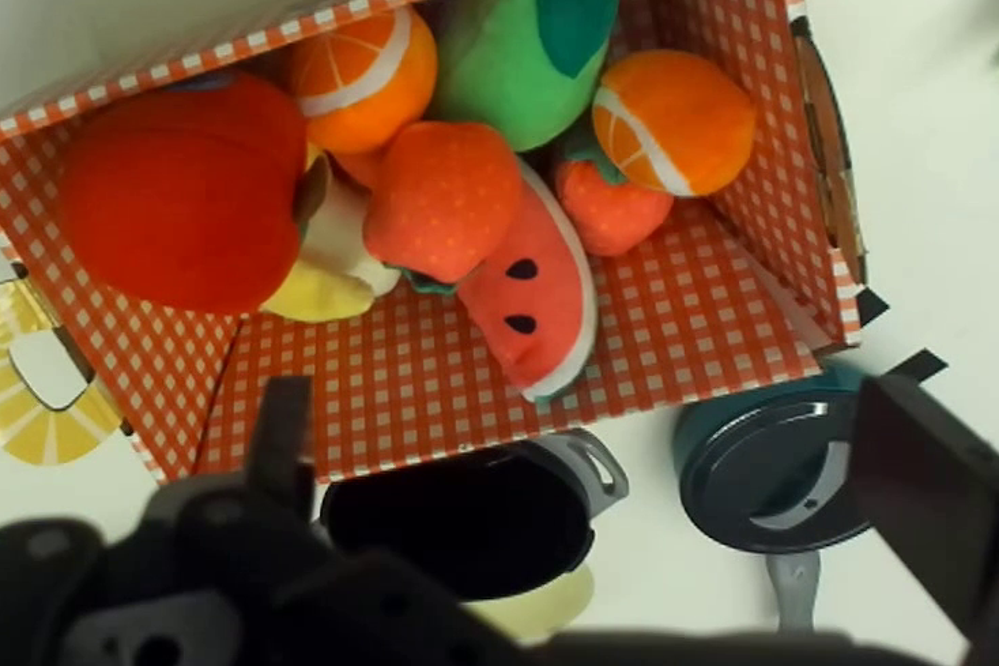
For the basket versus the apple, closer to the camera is the apple.
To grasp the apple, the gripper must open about 7.3 cm.
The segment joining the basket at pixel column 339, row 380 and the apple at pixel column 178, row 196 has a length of 16.6 cm.
